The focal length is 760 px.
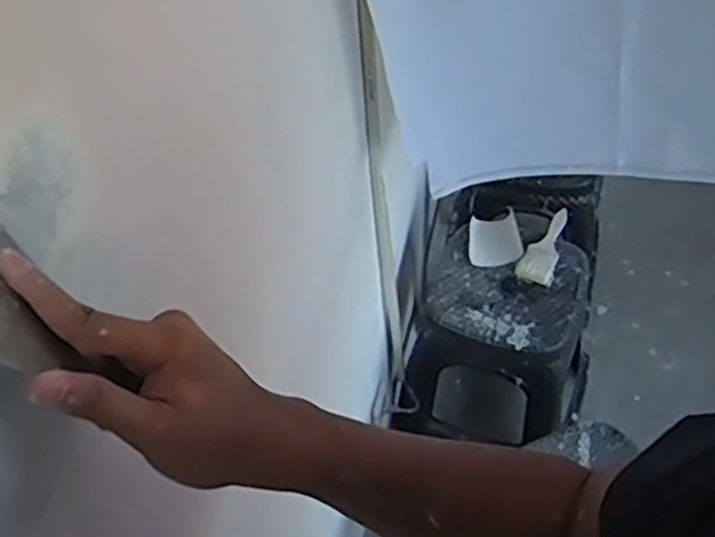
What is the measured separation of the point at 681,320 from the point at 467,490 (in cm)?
169.1

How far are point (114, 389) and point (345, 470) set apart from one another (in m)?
0.129

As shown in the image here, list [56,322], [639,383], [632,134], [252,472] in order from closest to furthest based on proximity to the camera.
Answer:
[56,322] → [252,472] → [632,134] → [639,383]

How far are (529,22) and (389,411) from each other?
0.881m

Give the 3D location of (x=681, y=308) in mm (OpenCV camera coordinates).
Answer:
(834, 103, 1962)

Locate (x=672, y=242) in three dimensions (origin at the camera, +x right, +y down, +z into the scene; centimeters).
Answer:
(90.3, -7.4, 217.9)

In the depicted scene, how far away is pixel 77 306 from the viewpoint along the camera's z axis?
0.341 m

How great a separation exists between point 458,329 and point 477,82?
557 mm

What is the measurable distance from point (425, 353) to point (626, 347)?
2.158ft

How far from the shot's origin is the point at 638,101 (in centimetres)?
93.9

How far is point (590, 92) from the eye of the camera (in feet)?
3.086

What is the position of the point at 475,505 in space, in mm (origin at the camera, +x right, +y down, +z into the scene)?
(68, 136, 437)

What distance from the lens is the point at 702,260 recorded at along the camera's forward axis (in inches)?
79.29

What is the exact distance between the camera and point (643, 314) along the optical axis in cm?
194.2

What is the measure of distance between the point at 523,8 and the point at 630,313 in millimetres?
1290

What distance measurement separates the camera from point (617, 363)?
1.865m

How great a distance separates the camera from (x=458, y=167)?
3.567 feet

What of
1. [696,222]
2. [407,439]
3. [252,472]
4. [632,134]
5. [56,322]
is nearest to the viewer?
[56,322]

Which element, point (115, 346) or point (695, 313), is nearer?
point (115, 346)

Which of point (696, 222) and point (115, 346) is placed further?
point (696, 222)

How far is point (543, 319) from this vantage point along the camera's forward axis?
4.575 feet

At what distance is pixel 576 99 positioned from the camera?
957mm
